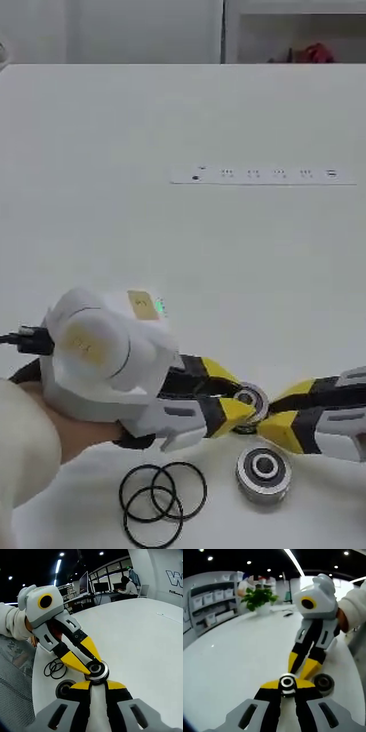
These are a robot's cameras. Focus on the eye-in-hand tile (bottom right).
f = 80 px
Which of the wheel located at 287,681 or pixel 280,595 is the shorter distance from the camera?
The wheel located at 287,681 is the nearer one.
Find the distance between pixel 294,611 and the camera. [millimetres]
It's 765 millimetres away.
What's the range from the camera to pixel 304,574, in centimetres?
About 358.7 centimetres from the camera.
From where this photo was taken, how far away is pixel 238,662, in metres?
0.208 metres.
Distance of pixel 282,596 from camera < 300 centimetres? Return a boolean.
False
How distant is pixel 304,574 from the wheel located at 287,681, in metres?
I'd say 5.748 metres.
